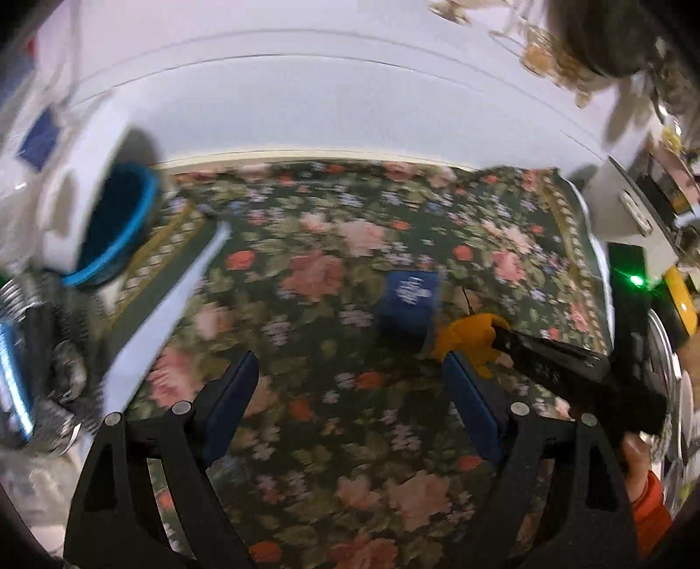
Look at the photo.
By my estimate, point column 312, row 166 is 299 mm from the camera.
The depth of point column 581, row 276 is 307 mm.
In camera coordinates, point column 223, row 419 has a depth of 74 mm.
Along the camera's viewing axis, point column 262, row 433 is 174 mm out.
The distance between the lens and point column 342, row 468 is 169 mm.
The distance from the camera to point column 171, row 351 is 190 mm.
